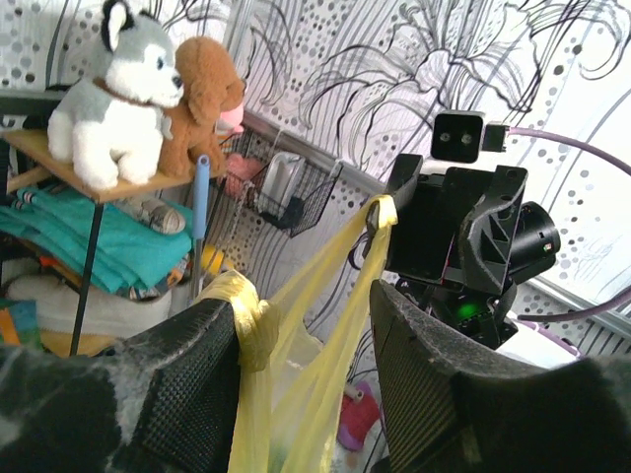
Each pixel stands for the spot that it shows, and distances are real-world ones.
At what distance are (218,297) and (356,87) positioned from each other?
77.5 centimetres

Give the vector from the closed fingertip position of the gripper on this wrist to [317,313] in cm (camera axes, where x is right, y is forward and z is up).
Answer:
(0.8, 84.8, -17.0)

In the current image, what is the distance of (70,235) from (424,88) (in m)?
0.674

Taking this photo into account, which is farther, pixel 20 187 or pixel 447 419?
pixel 20 187

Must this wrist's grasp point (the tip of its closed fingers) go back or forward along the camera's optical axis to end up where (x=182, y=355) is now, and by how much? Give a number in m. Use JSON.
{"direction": "back", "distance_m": 0.078}

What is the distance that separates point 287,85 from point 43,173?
1.690 ft

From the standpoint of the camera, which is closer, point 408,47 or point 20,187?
point 20,187

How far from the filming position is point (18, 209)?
0.596 meters

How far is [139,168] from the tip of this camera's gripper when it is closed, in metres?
0.509

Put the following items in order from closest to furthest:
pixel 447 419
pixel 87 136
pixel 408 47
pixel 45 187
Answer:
pixel 447 419 → pixel 87 136 → pixel 45 187 → pixel 408 47

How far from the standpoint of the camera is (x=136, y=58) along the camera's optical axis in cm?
48.3

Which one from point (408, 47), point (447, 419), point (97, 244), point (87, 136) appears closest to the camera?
point (447, 419)

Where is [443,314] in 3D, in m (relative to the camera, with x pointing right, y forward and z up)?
(0.093, 0.279, -0.053)

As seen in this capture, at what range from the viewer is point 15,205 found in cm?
59.8

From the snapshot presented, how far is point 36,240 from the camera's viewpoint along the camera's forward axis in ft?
1.870

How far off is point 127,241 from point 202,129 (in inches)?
8.88

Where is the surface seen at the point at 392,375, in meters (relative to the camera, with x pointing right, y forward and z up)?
(0.021, 0.102, -0.036)

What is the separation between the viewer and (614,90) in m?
0.615

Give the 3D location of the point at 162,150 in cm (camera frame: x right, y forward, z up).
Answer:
(-24.9, 62.1, 15.0)

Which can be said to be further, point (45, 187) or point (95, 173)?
point (45, 187)

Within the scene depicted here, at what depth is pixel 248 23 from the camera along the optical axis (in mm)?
868

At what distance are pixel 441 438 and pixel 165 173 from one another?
0.647 m

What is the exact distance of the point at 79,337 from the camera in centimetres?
65.7

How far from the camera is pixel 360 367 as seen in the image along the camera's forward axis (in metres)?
0.980

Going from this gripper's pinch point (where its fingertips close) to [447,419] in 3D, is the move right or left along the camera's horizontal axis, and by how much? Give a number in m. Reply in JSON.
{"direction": "right", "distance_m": 0.023}

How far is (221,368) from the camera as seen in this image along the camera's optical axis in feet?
0.323

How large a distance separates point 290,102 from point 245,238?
37.5 cm
